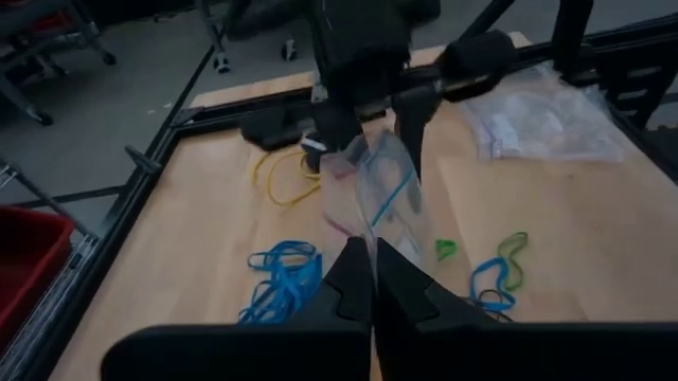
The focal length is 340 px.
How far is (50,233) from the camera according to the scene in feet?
3.79

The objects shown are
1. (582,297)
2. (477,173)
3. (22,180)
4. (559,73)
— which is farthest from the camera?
(22,180)

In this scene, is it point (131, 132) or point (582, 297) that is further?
point (131, 132)

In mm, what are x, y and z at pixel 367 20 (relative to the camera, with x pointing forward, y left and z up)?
(206, -16, 104)

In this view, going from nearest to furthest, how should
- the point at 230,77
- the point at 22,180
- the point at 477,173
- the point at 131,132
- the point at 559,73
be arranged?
1. the point at 477,173
2. the point at 559,73
3. the point at 22,180
4. the point at 131,132
5. the point at 230,77

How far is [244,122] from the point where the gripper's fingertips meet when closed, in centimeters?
15.9

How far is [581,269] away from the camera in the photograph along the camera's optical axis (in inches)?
13.34

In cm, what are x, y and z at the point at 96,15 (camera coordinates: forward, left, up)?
(421.7, 303.9, 221.9)

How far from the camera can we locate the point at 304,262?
0.41 meters

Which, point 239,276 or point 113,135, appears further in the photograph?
point 113,135

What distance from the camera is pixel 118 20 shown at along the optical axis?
14.086 ft

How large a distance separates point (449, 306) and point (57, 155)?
307.4cm

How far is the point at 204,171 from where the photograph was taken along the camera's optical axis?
59.1 centimetres

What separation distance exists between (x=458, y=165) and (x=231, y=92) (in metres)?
0.56

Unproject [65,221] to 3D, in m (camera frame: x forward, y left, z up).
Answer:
(1.148, 0.935, -0.096)

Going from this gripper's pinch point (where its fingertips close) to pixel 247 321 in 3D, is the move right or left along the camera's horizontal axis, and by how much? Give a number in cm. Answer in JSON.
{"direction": "left", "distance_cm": 11.0}

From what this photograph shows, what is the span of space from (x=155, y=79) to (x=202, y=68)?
0.57 metres

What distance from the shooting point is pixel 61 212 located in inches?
45.69

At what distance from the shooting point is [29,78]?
3423 mm

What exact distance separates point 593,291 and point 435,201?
0.610 feet

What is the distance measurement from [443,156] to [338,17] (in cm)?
32.6

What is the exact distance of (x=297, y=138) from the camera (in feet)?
0.87

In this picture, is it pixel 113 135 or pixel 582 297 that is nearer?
pixel 582 297

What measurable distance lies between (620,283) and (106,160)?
2.60 m

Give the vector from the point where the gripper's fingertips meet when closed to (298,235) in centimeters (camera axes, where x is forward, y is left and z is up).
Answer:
(33.7, 6.6, -3.5)

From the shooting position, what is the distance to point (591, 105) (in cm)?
48.1

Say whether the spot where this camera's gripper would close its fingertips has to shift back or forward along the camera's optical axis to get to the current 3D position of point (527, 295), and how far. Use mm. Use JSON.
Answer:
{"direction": "forward", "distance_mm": 222}
